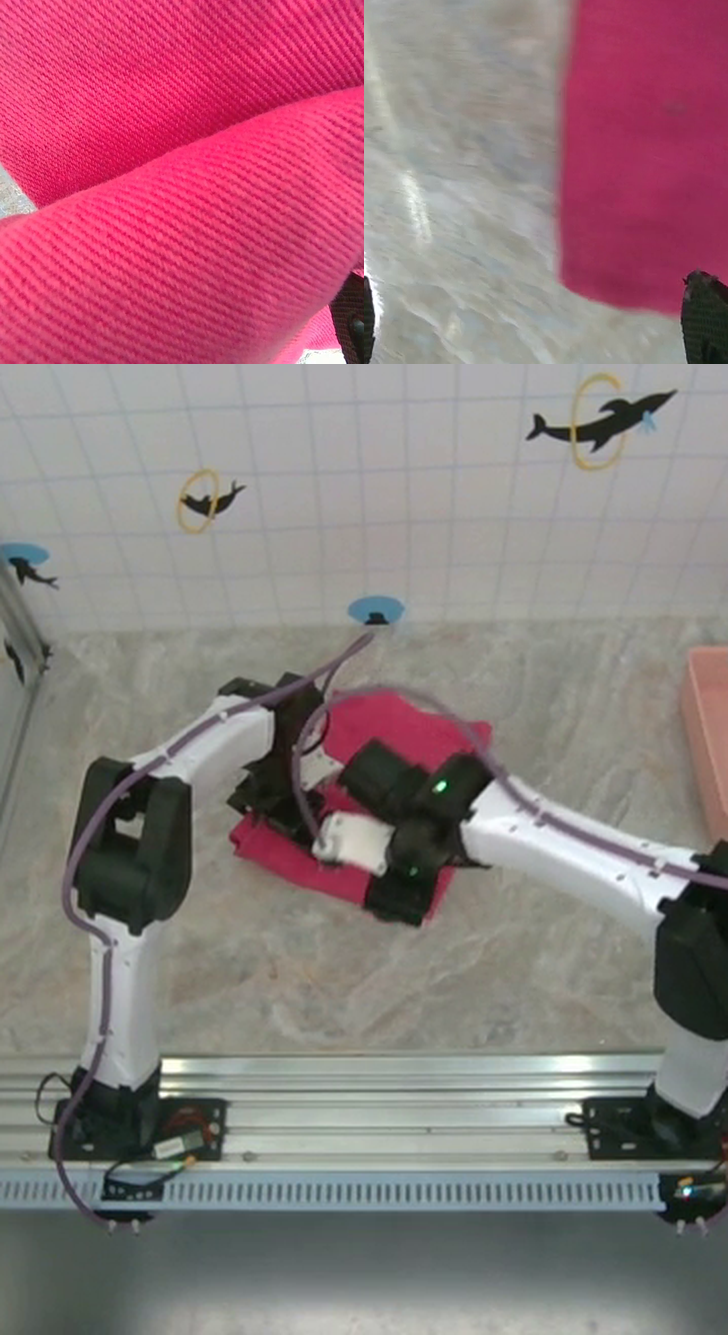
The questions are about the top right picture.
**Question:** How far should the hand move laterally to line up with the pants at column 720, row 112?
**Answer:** 92 millimeters right.

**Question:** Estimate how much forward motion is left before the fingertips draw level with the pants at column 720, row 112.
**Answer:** 123 millimeters.

